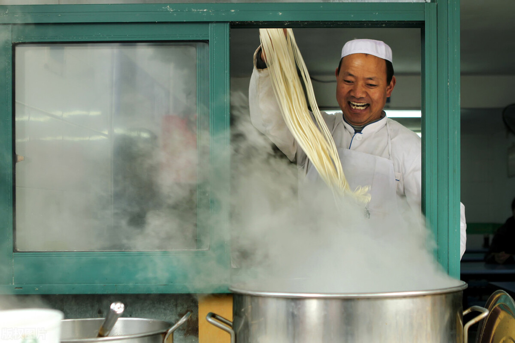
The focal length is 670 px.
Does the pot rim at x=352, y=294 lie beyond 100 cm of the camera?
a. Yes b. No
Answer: a.
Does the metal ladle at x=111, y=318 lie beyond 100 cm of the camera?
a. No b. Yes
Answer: b.
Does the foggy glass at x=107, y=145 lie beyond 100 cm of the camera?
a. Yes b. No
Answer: a.
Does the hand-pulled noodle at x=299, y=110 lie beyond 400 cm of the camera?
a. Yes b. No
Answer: b.
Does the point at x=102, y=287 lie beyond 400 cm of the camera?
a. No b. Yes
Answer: a.
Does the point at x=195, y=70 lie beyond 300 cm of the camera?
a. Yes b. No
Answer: b.
